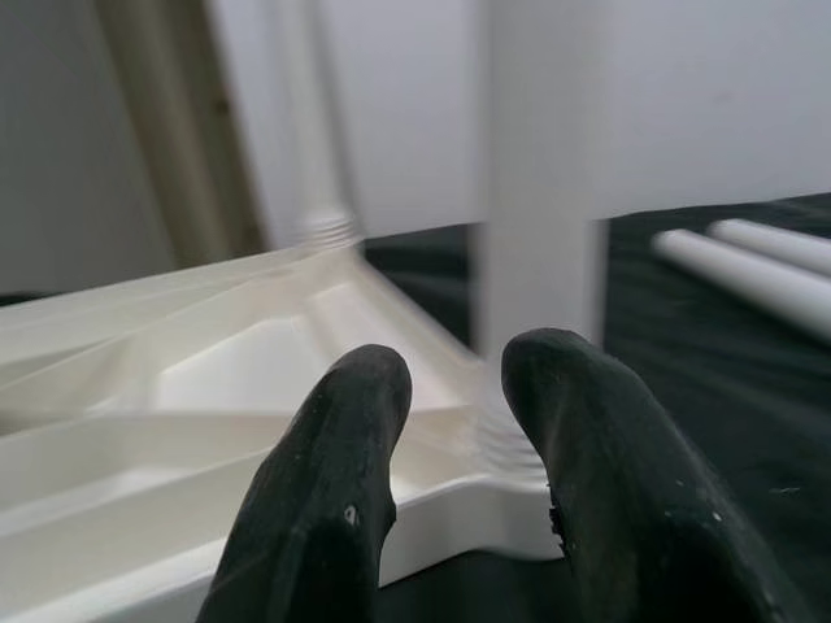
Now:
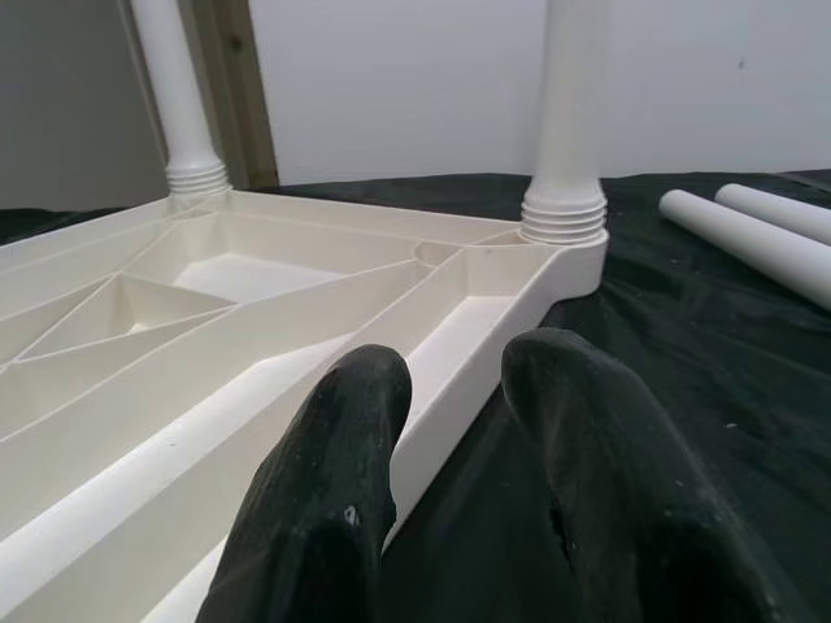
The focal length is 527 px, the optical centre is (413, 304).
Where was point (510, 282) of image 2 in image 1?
hidden
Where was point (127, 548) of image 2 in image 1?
out of view
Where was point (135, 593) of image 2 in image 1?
out of view
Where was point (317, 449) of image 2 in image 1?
on the gripper
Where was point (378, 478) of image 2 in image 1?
on the gripper
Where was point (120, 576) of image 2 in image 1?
out of view
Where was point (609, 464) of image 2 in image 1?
on the gripper
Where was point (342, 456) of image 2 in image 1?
on the gripper
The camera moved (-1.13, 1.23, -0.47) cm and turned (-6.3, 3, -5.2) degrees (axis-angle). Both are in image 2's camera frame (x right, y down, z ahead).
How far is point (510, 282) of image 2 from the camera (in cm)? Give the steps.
Same point in image 1: hidden, so can't triangulate
Depth by eye: about 28.9 cm
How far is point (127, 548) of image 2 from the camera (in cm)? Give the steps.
Same point in image 1: out of view, so can't triangulate
Depth by eye: about 14.2 cm
